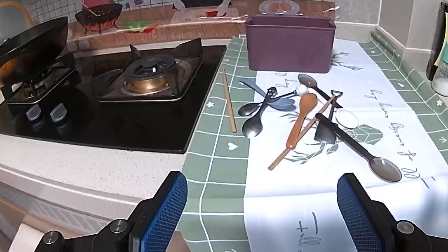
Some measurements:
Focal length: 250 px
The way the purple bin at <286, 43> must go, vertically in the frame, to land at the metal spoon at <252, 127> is down.
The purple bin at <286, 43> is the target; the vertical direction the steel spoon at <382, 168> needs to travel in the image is up.
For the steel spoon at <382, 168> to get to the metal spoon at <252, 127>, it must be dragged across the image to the left.
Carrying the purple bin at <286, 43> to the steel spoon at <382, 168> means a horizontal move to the right in the frame.
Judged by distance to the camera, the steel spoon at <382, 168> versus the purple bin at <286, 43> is closer.
